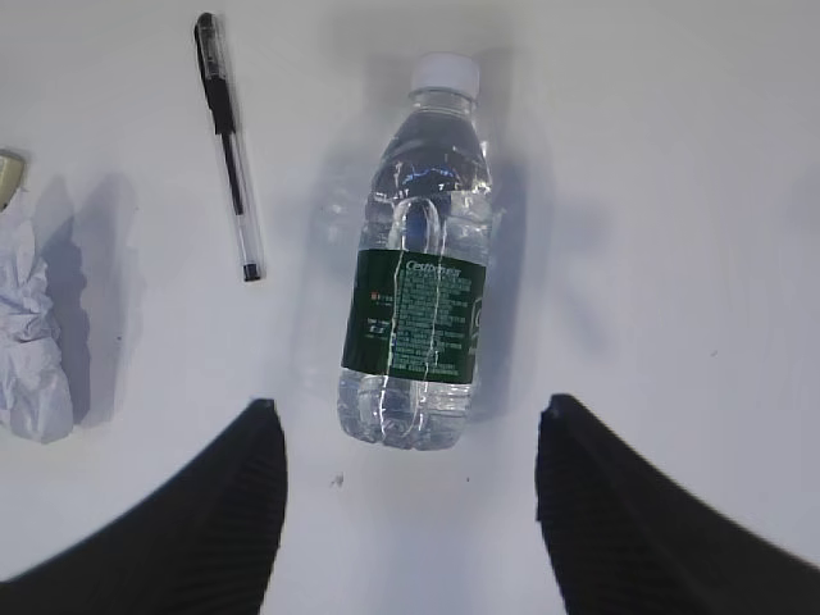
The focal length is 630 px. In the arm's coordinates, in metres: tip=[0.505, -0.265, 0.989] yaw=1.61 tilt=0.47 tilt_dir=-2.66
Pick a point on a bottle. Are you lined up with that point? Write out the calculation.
Bottle: pixel (411, 342)
Where the gripper would land: (476, 339)
Offset right in the picture ≈ -0.025 m
Offset up in the picture ≈ 0.001 m
Picture right, in the arm's axes = (cos(yaw), sin(yaw)) = (cos(1.61), sin(1.61)) = (-0.039, 0.999)
Picture up, in the arm's axes = (-sin(yaw), cos(yaw)) = (-0.999, -0.039)
Move = offset right * picture right + offset up * picture up = -0.025 * (-0.039, 0.999) + 0.001 * (-0.999, -0.039) = (0.000, -0.025) m
Goal = tip + move = (0.505, -0.265) + (0.000, -0.025) = (0.505, -0.290) m
Length of the move = sqrt(0.000^2 + (-0.025)^2) = 0.025 m
Lined up (within 0.02 m)? 0.025 >= 0.02, so no
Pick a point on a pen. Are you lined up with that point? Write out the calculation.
Pen: pixel (206, 31)
Where the gripper would land: (476, 339)
Offset right in the picture ≈ -0.151 m
Offset up in the picture ≈ 0.164 m
Picture right, in the arm's axes = (cos(yaw), sin(yaw)) = (cos(1.61), sin(1.61)) = (-0.039, 0.999)
Picture up, in the arm's axes = (-sin(yaw), cos(yaw)) = (-0.999, -0.039)
Move = offset right * picture right + offset up * picture up = -0.151 * (-0.039, 0.999) + 0.164 * (-0.999, -0.039) = (-0.158, -0.157) m
Goal = tip + move = (0.505, -0.265) + (-0.158, -0.157) = (0.347, -0.422) m
Length of the move = sqrt((-0.158)^2 + (-0.157)^2) = 0.223 m
Lined up (within 0.02 m)? 0.223 >= 0.02, so no
